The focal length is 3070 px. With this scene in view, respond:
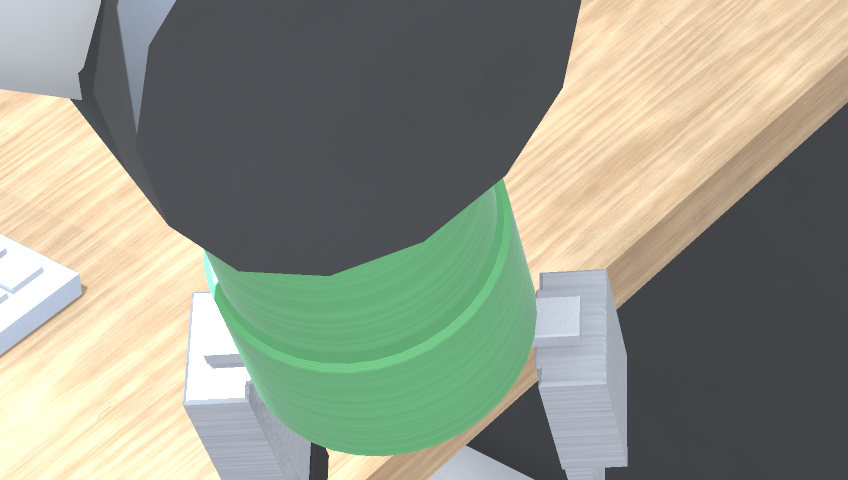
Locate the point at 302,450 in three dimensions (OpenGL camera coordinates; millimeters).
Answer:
(-34, -60, -872)

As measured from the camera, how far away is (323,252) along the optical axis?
25.33 inches

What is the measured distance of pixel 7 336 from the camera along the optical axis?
1134 mm

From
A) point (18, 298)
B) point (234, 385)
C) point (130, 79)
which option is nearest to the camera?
point (130, 79)

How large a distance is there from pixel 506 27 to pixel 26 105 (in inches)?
25.74

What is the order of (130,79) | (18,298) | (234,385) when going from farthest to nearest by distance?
(18,298) > (234,385) > (130,79)

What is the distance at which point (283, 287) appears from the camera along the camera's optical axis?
2.360 feet

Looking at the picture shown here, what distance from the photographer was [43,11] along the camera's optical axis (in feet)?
1.987

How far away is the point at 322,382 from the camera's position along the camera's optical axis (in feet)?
2.472

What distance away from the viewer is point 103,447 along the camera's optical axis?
1096 mm

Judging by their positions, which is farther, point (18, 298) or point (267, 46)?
point (18, 298)

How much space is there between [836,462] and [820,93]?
640 mm

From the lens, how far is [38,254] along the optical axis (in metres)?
1.162

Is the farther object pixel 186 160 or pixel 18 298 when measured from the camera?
pixel 18 298

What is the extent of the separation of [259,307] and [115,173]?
0.497m

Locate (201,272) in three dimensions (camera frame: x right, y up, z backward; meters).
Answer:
(-0.085, -0.012, -1.173)

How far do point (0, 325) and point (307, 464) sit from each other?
28.3cm

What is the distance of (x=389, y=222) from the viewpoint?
648 mm

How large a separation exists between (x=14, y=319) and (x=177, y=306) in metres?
0.063

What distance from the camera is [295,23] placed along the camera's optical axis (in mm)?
606

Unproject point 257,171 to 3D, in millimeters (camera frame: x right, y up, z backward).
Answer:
(-34, 14, -622)

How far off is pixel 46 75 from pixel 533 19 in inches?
3.97
